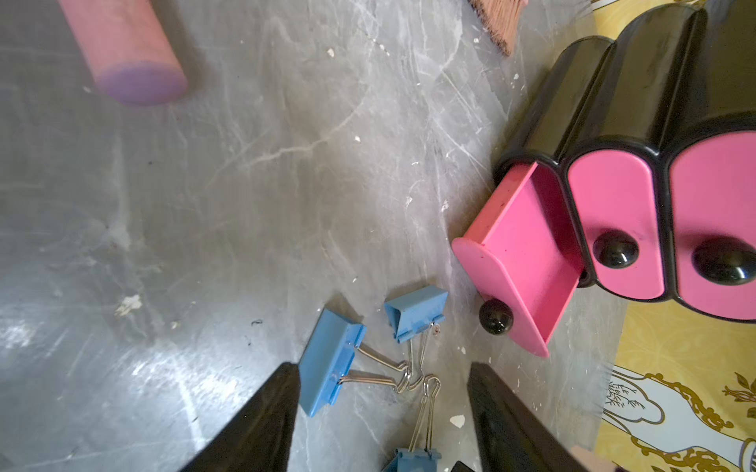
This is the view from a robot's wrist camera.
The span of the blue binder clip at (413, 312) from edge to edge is 3.0cm.
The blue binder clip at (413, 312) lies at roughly 19.6cm from the camera.
